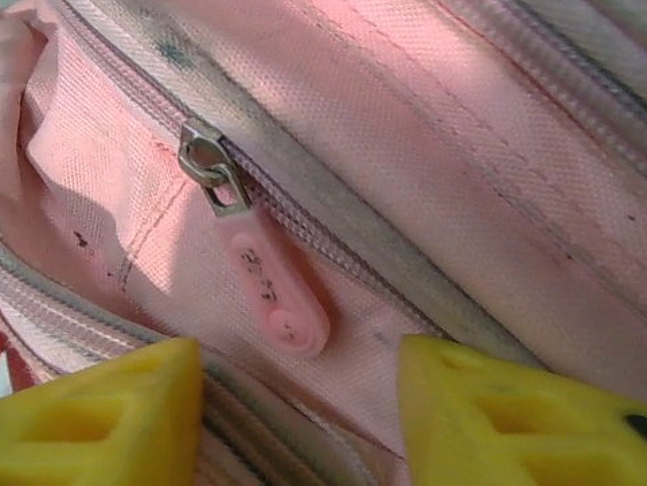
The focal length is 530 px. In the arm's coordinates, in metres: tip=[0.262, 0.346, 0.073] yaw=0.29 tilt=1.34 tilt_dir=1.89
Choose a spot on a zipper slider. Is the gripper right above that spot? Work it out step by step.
Zipper slider: pixel (288, 311)
Spot straight below the gripper: (297, 364)
Offset right in the picture ≈ 0.000 m
Offset up in the picture ≈ 0.003 m
Picture right, in the arm's axes = (cos(yaw), sin(yaw)) = (cos(0.29), sin(0.29)) = (0.958, 0.286)
Picture up, in the arm's axes = (-sin(yaw), cos(yaw)) = (-0.286, 0.958)
Move = offset right × picture right + offset up × picture up = 0.000 × (0.958, 0.286) + 0.003 × (-0.286, 0.958) = (-0.001, 0.003) m
New position = tip + move = (0.262, 0.346) + (-0.001, 0.003) = (0.261, 0.349) m
Distance to move = √((-0.001)² + 0.003²) = 0.003 m
Lined up (within 0.02 m)? 0.003 < 0.02, so yes
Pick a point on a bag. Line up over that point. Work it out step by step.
Bag: pixel (320, 101)
Spot straight below the gripper: (297, 364)
Offset right in the picture ≈ 0.009 m
Offset up in the picture ≈ 0.026 m
Picture right, in the arm's axes = (cos(yaw), sin(yaw)) = (cos(0.29), sin(0.29)) = (0.958, 0.286)
Picture up, in the arm's axes = (-sin(yaw), cos(yaw)) = (-0.286, 0.958)
Move = offset right × picture right + offset up × picture up = 0.009 × (0.958, 0.286) + 0.026 × (-0.286, 0.958) = (0.001, 0.027) m
New position = tip + move = (0.262, 0.346) + (0.001, 0.027) = (0.263, 0.373) m
Distance to move = √(0.001² + 0.027²) = 0.027 m
Already lined up (within 0.02 m)? 0.027 ≥ 0.02, so no
